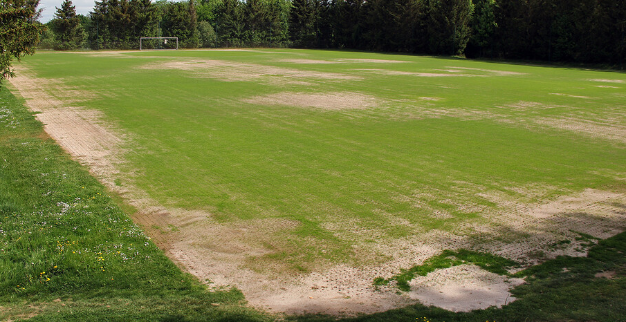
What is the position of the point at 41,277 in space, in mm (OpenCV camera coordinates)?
(-3671, 1578, 7084)

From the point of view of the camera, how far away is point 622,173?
12796mm

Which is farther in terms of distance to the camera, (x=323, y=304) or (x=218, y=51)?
(x=218, y=51)

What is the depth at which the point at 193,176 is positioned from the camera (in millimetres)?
11959

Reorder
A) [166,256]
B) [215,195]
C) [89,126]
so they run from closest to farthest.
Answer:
1. [166,256]
2. [215,195]
3. [89,126]

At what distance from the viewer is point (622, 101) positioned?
25.7 meters

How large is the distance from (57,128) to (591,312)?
1667 cm

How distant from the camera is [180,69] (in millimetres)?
40582

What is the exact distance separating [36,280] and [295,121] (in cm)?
1234

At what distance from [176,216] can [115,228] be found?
113 cm

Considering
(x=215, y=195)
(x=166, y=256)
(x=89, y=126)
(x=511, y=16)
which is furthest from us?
(x=511, y=16)

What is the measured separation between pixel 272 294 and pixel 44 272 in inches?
125

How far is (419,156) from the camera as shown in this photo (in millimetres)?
13962

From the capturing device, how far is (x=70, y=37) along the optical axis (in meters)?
78.6

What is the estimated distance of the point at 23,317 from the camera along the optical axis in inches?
233

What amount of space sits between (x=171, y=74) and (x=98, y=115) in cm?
1687

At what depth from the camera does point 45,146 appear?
1474 cm

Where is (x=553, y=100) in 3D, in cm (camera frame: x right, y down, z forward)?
(1141, -287, 2509)

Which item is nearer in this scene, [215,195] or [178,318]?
[178,318]

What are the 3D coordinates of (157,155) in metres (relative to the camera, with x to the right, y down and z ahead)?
(-4.12, -0.16, 13.86)

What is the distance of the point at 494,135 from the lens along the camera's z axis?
1676 centimetres

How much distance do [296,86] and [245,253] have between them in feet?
72.4

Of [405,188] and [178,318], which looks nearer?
[178,318]
